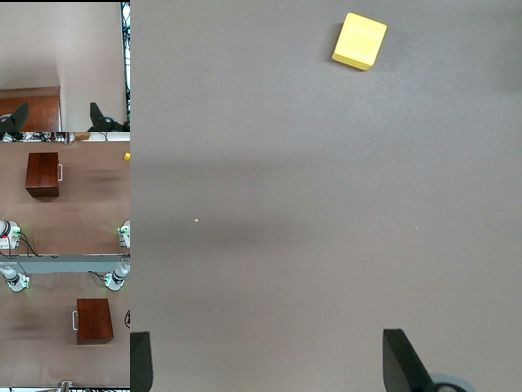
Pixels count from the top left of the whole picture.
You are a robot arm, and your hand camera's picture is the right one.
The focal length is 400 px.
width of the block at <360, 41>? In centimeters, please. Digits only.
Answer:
5.0
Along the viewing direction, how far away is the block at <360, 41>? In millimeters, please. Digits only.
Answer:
457
